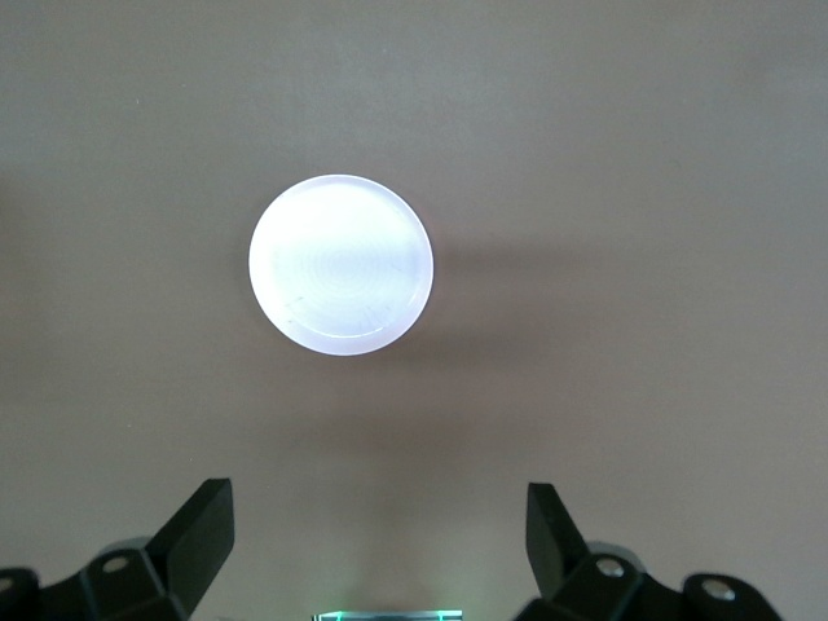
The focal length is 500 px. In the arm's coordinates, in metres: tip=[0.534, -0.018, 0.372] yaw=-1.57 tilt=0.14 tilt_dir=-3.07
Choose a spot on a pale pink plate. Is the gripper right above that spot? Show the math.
Pale pink plate: at (342, 264)
Where the gripper would land: (399, 280)
Error right in the image ≈ -0.059 m
Error up in the image ≈ 0.019 m
Image right, in the arm's axes = (cos(yaw), sin(yaw)) = (cos(-1.57), sin(-1.57)) = (0.001, -1.000)
Image up, in the arm's axes = (-sin(yaw), cos(yaw)) = (1.000, 0.001)
Move = error right × image right + error up × image up = -0.059 × (0.001, -1.000) + 0.019 × (1.000, 0.001) = (0.019, 0.059) m
Goal = tip + move = (0.534, -0.018) + (0.019, 0.059) = (0.553, 0.041) m
Distance to move = √(0.019² + 0.059²) = 0.062 m
Lined up (within 0.02 m)? 0.062 ≥ 0.02, so no
